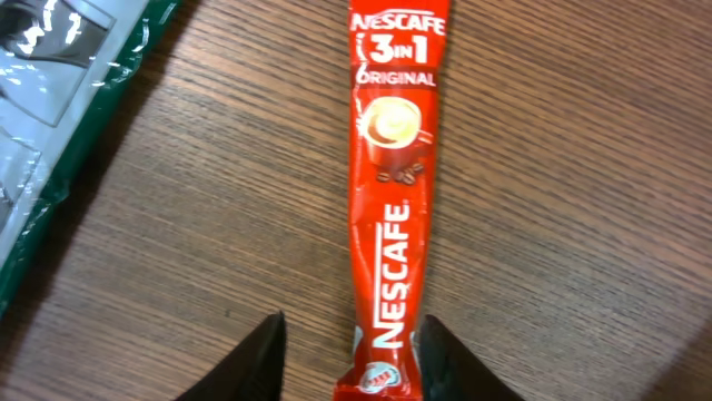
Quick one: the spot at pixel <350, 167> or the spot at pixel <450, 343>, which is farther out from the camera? the spot at pixel <350, 167>
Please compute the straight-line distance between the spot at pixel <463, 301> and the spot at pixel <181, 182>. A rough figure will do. 110 millimeters
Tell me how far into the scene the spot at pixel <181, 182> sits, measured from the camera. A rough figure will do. 127 millimeters
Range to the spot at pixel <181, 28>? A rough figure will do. 122 millimeters
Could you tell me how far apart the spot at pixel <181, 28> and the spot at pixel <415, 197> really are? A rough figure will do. 97 millimeters
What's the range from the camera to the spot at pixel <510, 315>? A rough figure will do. 133 millimeters
